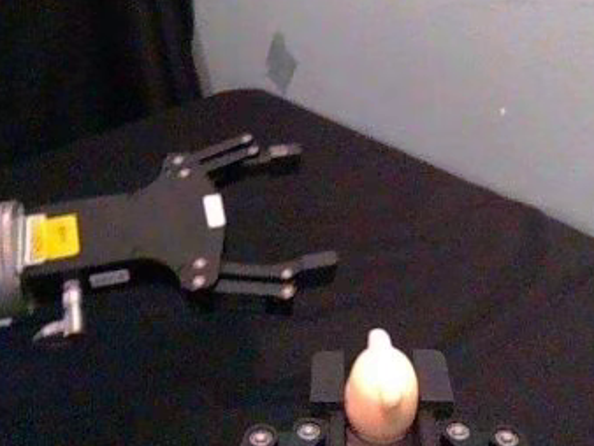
Work out how far pixel column 253, row 0 is from the camera's viewpoint. In cm, please.
=> 79.7 cm
dist pixel column 450, row 234 to pixel column 176, row 338? In cm, please.
=> 21.8 cm
Check whether the distance from the camera to pixel column 95, row 320 exceeds 70 cm.
=> no
